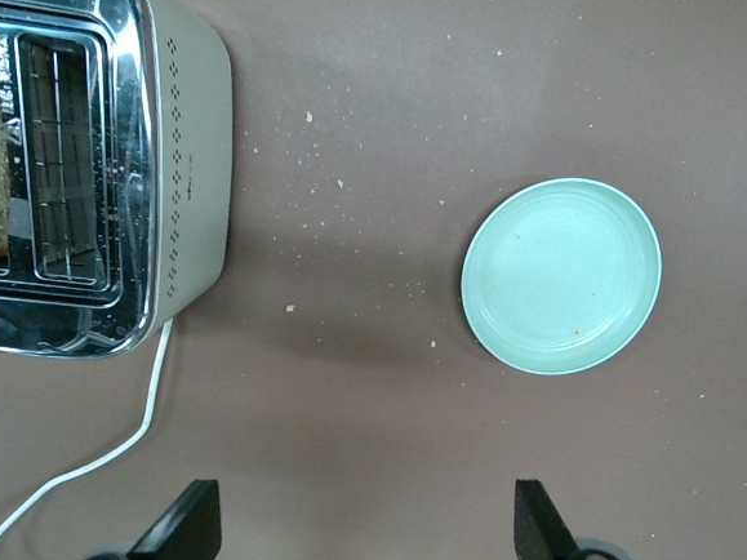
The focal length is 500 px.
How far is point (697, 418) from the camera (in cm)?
56.6
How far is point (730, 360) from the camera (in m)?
0.55
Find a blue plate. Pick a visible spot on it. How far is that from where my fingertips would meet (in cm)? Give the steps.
Where the fingertips would meet: pixel (369, 489), depth ≈ 16.4 cm
Blue plate: pixel (564, 263), depth ≈ 50.1 cm
Ahead = object depth − fingertip depth = 50.1 − 16.4 = 33.7 cm
Right of the fingertips ≈ 17.5 cm
Down from the fingertips ≈ -9.9 cm
Straight-line distance = √(ahead² + right² + down²) = √(33.7² + 17.5² + (-9.9)²) = 39.2 cm
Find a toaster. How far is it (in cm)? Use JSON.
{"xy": [107, 81], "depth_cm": 27.4}
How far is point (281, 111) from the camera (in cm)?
45.2
